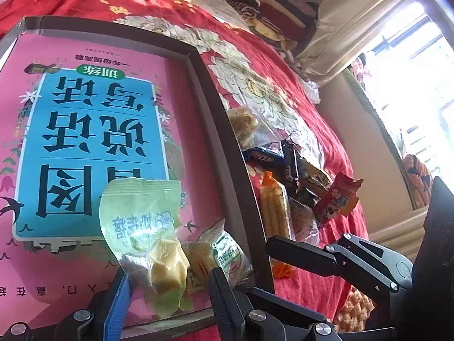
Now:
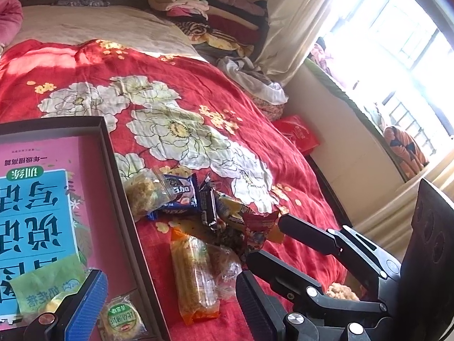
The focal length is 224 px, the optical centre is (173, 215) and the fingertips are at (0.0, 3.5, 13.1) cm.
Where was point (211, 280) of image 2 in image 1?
[293, 236]
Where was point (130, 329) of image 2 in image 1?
[237, 269]
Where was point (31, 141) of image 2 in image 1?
[110, 46]
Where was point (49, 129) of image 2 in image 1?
[132, 41]
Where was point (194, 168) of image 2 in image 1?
[272, 126]
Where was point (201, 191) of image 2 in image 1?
[285, 147]
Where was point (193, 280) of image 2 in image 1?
[286, 229]
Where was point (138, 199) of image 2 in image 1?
[241, 131]
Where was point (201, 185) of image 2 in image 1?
[282, 142]
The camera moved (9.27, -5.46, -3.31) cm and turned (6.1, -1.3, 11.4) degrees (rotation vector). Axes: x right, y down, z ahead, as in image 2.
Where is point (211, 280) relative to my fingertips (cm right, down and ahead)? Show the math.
Match in image 1: (293, 236)
Lens distortion: too large to triangulate
Depth by eye ~ 22.9 cm
Right of the camera ~ 4.1 cm
Down from the camera ~ 7.0 cm
Offset = (right, down, depth) - fingertips = (4.1, 7.0, 22.9) - (0.0, 3.5, 13.1) = (4.1, 3.5, 9.8) cm
Is that point where the fingertips would close? no
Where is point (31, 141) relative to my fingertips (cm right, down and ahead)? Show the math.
Match in image 1: (110, 46)
Lens distortion: too large to triangulate
Depth by eye ~ 25.0 cm
Right of the camera ~ -19.5 cm
Down from the camera ~ -10.2 cm
Offset = (right, down, depth) - fingertips = (-19.5, -10.2, 25.0) - (0.0, 3.5, 13.1) = (-19.5, -13.7, 11.9) cm
Is that point where the fingertips would close? no
